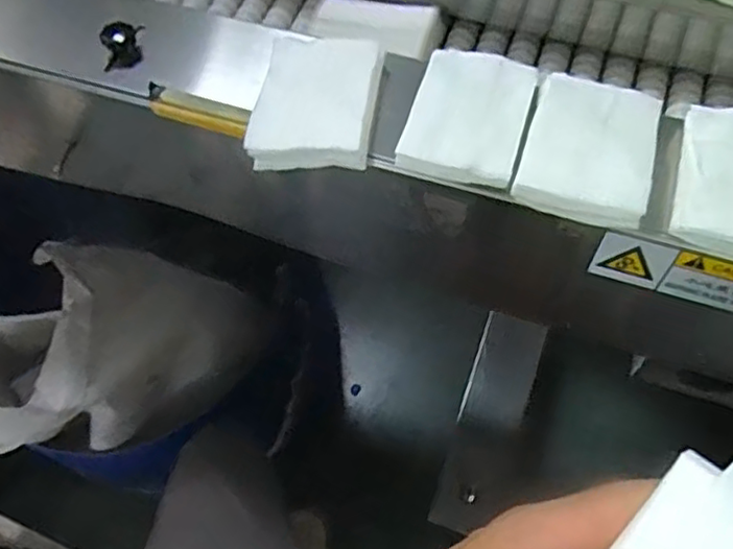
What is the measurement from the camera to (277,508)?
0.67m

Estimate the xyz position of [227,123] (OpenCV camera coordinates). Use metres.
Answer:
(-0.104, -0.112, 0.503)

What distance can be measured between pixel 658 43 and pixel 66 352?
630 mm

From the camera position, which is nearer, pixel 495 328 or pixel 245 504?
pixel 245 504

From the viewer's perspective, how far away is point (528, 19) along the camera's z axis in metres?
0.58

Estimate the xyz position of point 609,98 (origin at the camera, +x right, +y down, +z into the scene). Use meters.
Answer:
(0.152, -0.110, 0.424)

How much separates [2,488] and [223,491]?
824 millimetres

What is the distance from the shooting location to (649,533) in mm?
213

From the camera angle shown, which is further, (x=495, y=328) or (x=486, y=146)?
(x=495, y=328)

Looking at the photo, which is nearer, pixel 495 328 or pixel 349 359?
pixel 495 328

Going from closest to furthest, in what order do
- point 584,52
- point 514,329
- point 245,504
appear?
point 584,52 < point 245,504 < point 514,329

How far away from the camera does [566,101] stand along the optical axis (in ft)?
1.40

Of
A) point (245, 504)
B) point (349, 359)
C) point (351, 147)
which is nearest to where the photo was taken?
point (351, 147)

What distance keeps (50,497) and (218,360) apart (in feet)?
2.16

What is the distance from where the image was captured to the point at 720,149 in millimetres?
405

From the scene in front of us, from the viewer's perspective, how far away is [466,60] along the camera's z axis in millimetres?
442

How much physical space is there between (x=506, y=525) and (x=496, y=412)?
93.9 centimetres

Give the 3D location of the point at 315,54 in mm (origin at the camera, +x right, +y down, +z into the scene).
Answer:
(-33, -145, 446)

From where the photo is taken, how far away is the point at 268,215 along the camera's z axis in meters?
0.95

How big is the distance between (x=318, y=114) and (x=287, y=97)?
2.5 centimetres

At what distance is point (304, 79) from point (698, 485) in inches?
12.81

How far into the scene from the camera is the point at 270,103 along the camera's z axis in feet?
1.39

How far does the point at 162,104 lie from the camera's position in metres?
0.46
